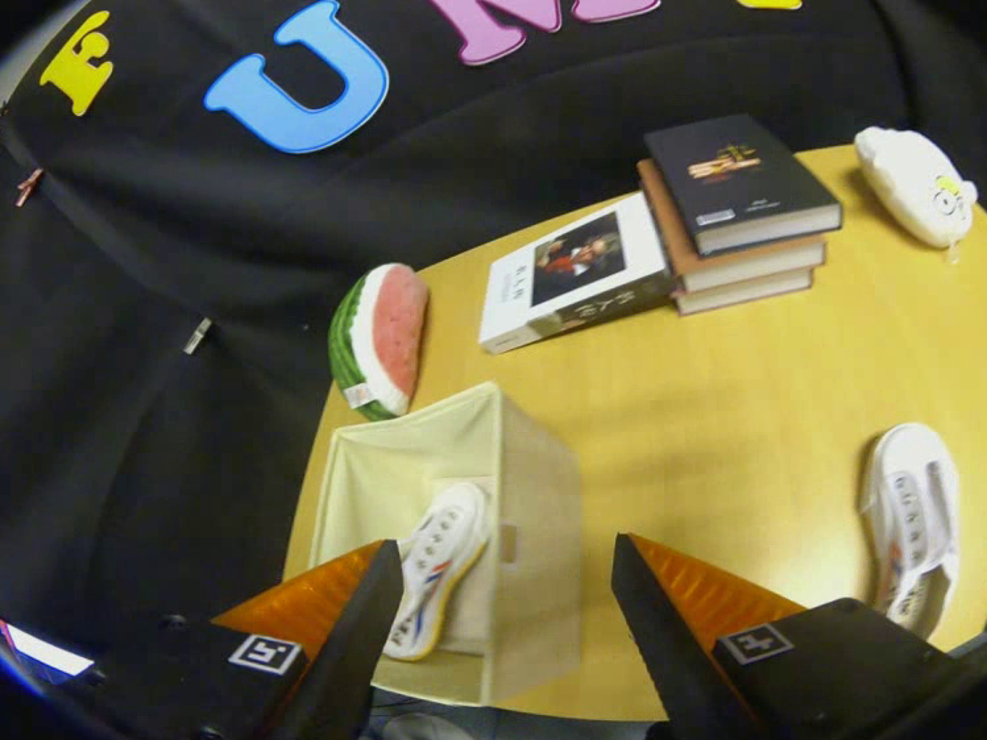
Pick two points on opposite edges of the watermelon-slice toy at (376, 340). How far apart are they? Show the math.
Real size ≈ 13.9 cm
Edge pixels: (329, 334), (421, 346)
Size in pixels = √((421 - 329)² + (346 - 334)²) = 93 px
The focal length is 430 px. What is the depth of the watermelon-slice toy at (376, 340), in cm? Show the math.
Depth = focal length × real size / size in pixels = 430 × 13.9 / 93 = 64.3 cm
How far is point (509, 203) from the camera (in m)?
0.775
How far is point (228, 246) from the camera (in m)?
0.751
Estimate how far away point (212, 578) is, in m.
0.702
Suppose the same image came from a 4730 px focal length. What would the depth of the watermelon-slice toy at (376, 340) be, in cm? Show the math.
Depth = focal length × real size / size in pixels = 4730 × 13.9 / 93 = 707.0 cm
